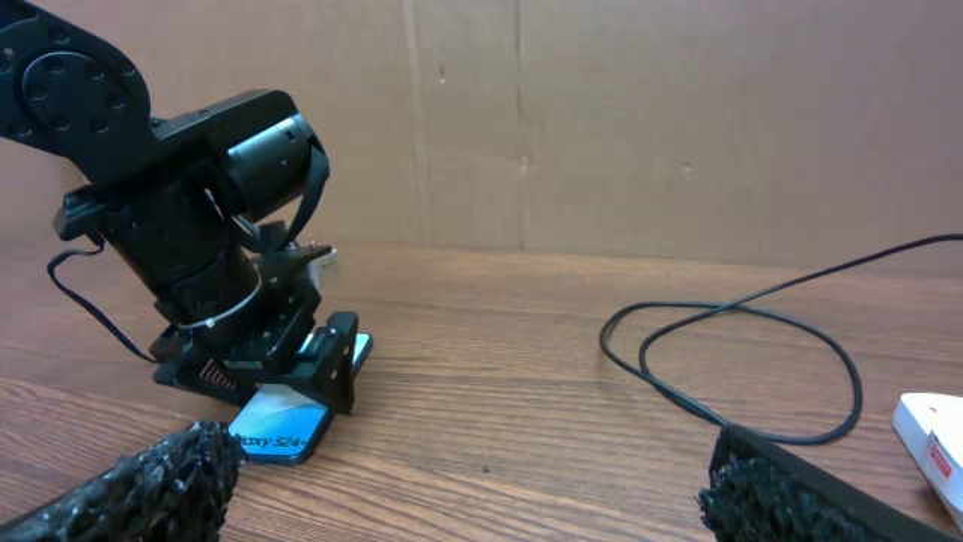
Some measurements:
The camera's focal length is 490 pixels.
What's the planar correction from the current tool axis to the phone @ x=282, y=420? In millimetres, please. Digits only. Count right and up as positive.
-149, -185
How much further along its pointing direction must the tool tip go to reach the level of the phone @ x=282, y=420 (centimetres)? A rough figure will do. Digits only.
21
